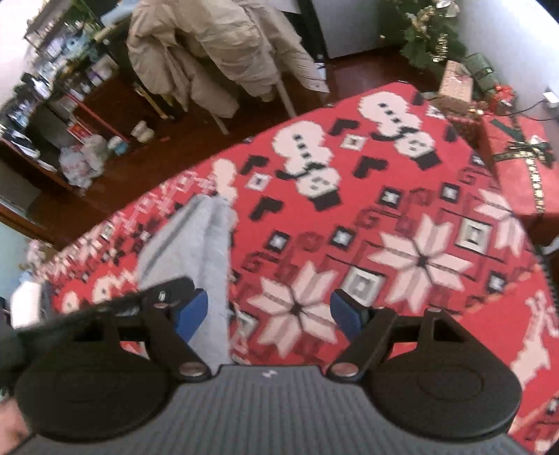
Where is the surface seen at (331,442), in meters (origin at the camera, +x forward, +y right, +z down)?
(0.035, 0.012, 0.039)

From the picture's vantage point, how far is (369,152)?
0.928 ft

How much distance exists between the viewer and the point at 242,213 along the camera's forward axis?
317 millimetres

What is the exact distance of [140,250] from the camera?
36.4cm

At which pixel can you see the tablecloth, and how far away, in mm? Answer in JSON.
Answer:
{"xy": [384, 228], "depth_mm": 242}

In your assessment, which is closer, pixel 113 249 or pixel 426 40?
pixel 113 249

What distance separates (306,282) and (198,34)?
74.9cm

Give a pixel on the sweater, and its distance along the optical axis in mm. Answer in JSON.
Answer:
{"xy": [198, 245], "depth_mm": 277}

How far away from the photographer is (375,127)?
0.962ft

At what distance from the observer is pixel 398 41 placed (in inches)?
35.48

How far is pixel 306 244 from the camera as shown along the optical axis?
10.55 inches

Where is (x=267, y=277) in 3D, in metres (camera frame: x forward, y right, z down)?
(0.269, -0.002, 0.049)

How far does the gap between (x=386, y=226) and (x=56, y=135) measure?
8.853 feet

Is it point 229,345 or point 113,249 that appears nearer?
point 229,345

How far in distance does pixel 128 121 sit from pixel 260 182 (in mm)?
1652

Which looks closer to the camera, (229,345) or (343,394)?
(343,394)

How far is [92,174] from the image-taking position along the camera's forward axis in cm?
167.8

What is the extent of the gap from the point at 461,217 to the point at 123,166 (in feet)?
6.019

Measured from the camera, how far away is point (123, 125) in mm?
1495
